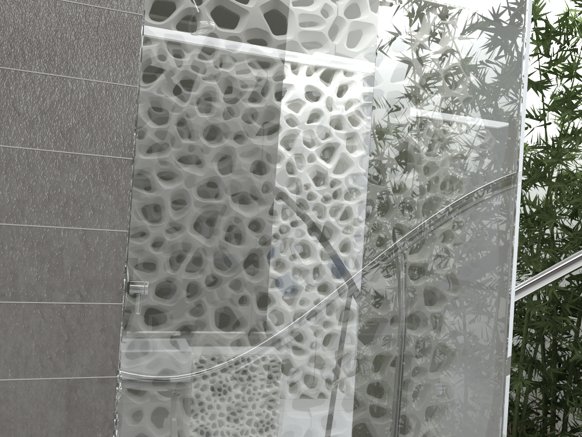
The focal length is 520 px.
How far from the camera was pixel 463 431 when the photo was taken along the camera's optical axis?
3.88 feet

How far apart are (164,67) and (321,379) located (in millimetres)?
695

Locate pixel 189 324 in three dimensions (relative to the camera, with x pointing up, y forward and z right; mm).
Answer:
(-202, 984, -194)

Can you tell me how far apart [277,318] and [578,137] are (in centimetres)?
277

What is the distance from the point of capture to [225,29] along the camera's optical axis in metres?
1.00

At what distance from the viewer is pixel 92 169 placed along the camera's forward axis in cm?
93

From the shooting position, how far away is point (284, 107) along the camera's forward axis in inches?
41.0

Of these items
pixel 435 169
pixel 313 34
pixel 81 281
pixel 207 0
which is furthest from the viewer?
pixel 435 169

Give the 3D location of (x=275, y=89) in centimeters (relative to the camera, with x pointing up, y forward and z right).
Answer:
(26, 103, -3)

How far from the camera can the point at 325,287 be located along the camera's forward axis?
1.07 m

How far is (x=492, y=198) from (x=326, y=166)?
1.38 ft

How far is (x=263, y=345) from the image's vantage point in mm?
1031

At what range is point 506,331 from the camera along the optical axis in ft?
4.00

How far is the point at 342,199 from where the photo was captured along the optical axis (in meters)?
1.08

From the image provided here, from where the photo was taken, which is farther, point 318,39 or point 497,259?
point 497,259

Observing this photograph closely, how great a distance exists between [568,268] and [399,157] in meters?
1.32

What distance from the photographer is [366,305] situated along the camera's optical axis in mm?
1103

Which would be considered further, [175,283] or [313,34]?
[313,34]

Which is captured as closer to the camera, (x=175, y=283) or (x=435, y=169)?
(x=175, y=283)

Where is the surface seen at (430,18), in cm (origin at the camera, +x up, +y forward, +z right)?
(44, 115, 31)

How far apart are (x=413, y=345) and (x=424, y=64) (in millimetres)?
622

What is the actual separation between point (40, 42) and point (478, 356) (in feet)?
3.65

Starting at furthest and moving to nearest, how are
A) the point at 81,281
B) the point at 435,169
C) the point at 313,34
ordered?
the point at 435,169, the point at 313,34, the point at 81,281
